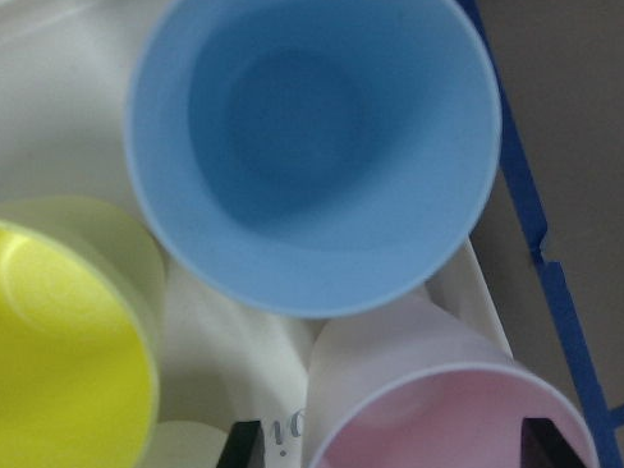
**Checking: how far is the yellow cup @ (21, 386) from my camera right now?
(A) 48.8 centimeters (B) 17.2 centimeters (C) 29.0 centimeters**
(B) 17.2 centimeters

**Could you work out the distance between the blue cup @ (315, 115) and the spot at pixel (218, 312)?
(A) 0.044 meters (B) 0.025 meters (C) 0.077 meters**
(C) 0.077 meters

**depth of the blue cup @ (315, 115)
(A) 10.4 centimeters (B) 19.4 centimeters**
(B) 19.4 centimeters

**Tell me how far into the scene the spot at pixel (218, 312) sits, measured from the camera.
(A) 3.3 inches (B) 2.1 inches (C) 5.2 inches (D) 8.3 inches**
(D) 8.3 inches

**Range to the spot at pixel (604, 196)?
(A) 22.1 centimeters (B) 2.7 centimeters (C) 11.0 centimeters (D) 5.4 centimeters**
(A) 22.1 centimeters

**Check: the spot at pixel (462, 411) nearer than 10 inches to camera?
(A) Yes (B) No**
(A) Yes

